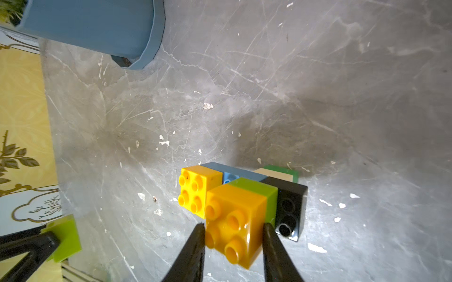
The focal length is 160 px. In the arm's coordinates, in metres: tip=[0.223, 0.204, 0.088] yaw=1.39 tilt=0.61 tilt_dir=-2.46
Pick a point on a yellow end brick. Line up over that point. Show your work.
Yellow end brick: pixel (234, 215)
Spot straight below the gripper: (232, 231)
Gap right in the picture ≈ 0.010 m
Gap up in the picture ≈ 0.019 m
Picture right, in the arm's axes = (cos(yaw), sin(yaw)) = (cos(1.39), sin(1.39)) = (0.180, 0.984)
Picture up, in the arm's axes = (-sin(yaw), cos(yaw)) = (-0.984, 0.180)
Move = gap right · picture right + gap up · picture up = 0.010 · (0.180, 0.984) + 0.019 · (-0.984, 0.180) = (-0.017, 0.013) m
Goal = tip + move = (0.223, 0.204) + (-0.017, 0.013) = (0.206, 0.217) m
Length of the move = √((-0.017)² + 0.013²) = 0.021 m
Lined up before moving (within 0.02 m)? 0.021 ≥ 0.02, so no
